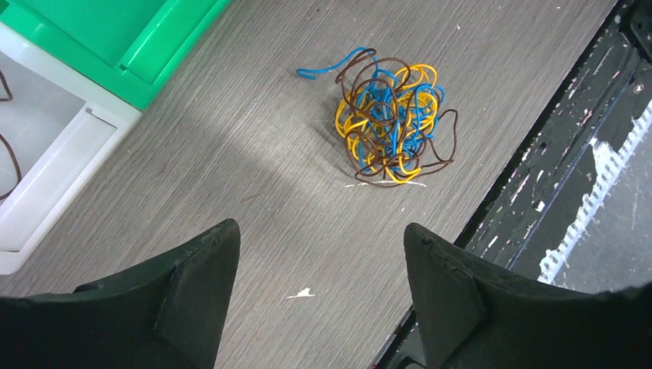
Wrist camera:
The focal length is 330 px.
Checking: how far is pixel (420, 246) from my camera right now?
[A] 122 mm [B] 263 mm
A

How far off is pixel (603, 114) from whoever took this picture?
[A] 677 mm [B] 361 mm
B

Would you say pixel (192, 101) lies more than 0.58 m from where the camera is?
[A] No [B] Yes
A

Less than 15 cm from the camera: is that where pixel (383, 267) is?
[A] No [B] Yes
A

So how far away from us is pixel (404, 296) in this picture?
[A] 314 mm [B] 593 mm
A

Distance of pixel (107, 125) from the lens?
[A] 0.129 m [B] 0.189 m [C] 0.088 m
B

